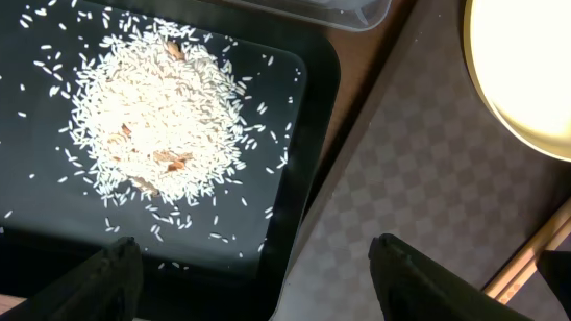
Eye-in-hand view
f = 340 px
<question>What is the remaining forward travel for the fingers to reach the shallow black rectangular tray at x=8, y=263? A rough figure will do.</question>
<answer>9 cm.</answer>
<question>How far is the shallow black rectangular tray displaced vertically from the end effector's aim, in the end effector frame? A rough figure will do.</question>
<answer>Down by 10 cm.</answer>
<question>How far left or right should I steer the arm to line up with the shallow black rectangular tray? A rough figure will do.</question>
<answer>Left by 16 cm.</answer>
